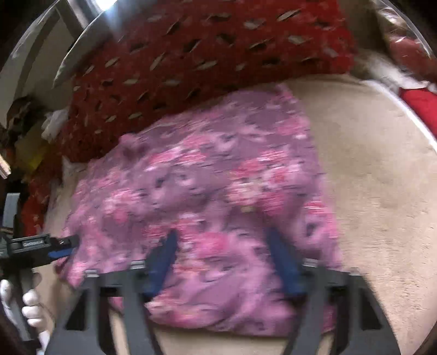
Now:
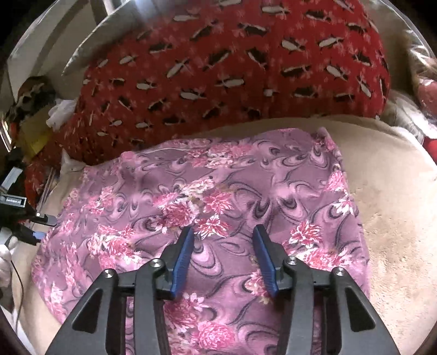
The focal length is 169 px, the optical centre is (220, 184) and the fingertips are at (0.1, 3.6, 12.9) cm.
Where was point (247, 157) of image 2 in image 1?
[220, 117]
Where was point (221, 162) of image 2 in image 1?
[200, 125]
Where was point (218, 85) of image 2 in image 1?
[195, 69]
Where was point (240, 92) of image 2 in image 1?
[214, 71]
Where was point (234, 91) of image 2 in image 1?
[210, 71]
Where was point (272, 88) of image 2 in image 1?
[242, 63]
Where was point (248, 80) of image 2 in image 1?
[220, 60]
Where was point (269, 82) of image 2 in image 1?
[239, 58]
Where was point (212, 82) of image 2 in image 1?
[190, 67]
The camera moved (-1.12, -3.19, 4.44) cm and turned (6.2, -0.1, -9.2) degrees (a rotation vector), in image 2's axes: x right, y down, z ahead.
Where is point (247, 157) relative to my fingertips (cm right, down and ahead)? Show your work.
Same point in image 1: (220, 117)
Lens distortion: too large to triangulate
Depth by eye: about 16.2 cm
Right of the camera = (x - centre x) * depth / focal length = (247 - 220) * 16.2 / 169 = 2.6 cm
Down from the camera = (y - centre y) * depth / focal length = (157 - 184) * 16.2 / 169 = -2.6 cm
From the fingertips = (right, down, depth) - fingertips = (2.6, -2.6, 16.2) - (0.1, 3.6, 12.9) = (2.5, -6.2, 3.3) cm
If I closed now, would that point be between the fingertips? no
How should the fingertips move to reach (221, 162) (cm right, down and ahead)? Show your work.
Same point in image 1: (200, 125)
Lens distortion: too large to triangulate
Depth by eye: about 16.9 cm
Right of the camera = (x - centre x) * depth / focal length = (221 - 220) * 16.9 / 169 = 0.1 cm
Down from the camera = (y - centre y) * depth / focal length = (162 - 184) * 16.9 / 169 = -2.2 cm
From the fingertips = (right, down, depth) - fingertips = (0.1, -2.2, 16.9) - (0.1, 3.6, 12.9) = (0.0, -5.8, 4.0) cm
If I closed now, would that point be between the fingertips? no
